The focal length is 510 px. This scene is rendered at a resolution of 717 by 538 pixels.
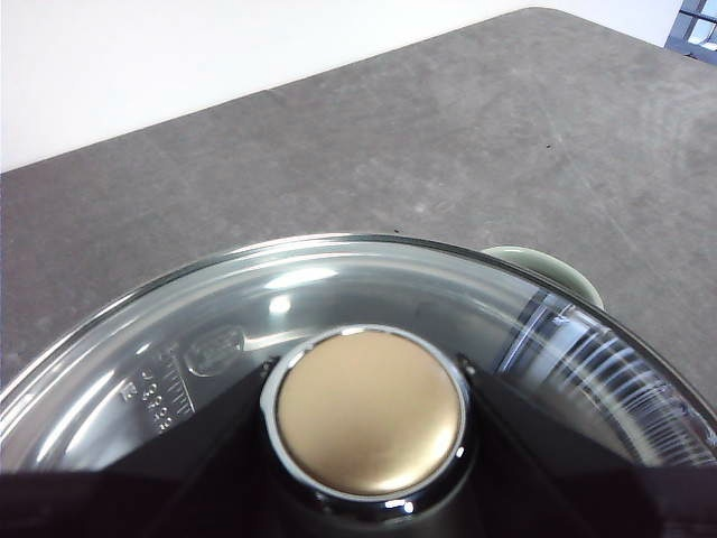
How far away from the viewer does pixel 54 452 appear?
145mm

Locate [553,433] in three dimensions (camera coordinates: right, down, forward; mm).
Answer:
(33, 29, 90)

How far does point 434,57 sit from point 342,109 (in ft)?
0.65

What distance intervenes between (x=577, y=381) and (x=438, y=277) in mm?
57

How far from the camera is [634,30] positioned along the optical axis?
3.876 ft

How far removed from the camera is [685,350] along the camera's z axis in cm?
37.0

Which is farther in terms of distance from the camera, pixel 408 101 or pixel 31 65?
pixel 408 101

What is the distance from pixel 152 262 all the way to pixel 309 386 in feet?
1.13

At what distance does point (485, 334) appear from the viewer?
0.18 metres

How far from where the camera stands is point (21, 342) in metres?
0.36

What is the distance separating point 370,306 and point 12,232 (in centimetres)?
39.4

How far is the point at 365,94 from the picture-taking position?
0.63m

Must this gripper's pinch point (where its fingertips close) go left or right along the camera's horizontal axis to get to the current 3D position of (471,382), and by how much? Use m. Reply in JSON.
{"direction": "right", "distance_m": 0.023}

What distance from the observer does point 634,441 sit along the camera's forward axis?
5.92 inches

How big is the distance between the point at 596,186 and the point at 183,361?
459mm

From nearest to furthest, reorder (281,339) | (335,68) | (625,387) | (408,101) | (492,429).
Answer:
(492,429)
(625,387)
(281,339)
(408,101)
(335,68)

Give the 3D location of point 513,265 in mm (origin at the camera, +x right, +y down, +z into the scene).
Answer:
(53, -2, 184)

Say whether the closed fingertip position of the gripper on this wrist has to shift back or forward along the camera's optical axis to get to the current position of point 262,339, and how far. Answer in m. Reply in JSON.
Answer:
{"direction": "forward", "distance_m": 0.047}

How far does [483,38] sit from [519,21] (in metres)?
0.10

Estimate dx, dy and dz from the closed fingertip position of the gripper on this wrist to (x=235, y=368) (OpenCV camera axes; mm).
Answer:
(-45, 7, 42)

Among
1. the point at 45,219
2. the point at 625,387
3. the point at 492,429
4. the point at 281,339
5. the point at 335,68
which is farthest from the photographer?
the point at 335,68

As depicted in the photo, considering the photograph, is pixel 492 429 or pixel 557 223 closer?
pixel 492 429

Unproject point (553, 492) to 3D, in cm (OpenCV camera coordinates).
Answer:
(2.8, 3.3, 7.6)

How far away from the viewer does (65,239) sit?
0.43m

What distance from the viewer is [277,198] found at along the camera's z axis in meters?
0.48

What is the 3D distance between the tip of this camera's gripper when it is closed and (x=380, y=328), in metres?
0.02

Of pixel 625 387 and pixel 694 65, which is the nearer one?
pixel 625 387
